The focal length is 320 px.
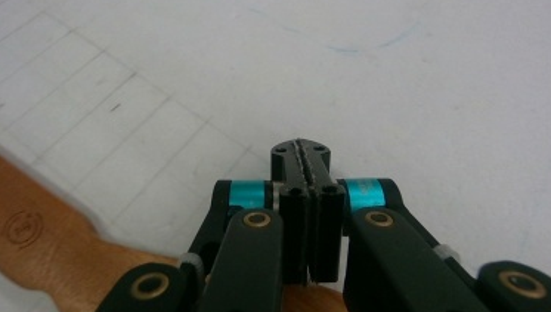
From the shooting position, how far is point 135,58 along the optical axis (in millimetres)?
131

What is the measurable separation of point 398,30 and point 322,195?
107 millimetres

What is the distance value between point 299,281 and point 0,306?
0.088 meters

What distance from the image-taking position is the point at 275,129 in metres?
0.120

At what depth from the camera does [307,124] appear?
12.2cm

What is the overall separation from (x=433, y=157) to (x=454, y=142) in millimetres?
11

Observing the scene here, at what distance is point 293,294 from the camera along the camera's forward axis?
8.3cm

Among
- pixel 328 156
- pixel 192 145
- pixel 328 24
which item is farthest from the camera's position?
pixel 328 24

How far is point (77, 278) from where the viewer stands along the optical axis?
0.094 metres

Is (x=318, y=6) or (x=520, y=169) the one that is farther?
(x=318, y=6)

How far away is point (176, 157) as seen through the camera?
0.113 metres

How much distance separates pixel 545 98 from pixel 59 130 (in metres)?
0.191

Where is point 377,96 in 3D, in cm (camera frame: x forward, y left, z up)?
(12.9, -4.0, 2.4)

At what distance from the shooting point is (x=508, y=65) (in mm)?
140

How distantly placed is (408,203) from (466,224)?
0.020 meters

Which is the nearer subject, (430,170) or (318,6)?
(430,170)

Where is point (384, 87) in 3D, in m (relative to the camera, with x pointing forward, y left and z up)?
(0.131, -0.044, 0.027)

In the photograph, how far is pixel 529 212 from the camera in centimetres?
11.2

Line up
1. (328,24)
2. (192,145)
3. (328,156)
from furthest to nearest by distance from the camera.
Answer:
(328,24) → (192,145) → (328,156)

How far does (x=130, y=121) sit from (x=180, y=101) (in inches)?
0.79

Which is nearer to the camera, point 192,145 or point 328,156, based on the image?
point 328,156

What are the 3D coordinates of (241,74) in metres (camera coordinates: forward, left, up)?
(0.130, 0.014, 0.033)

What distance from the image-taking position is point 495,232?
0.356ft
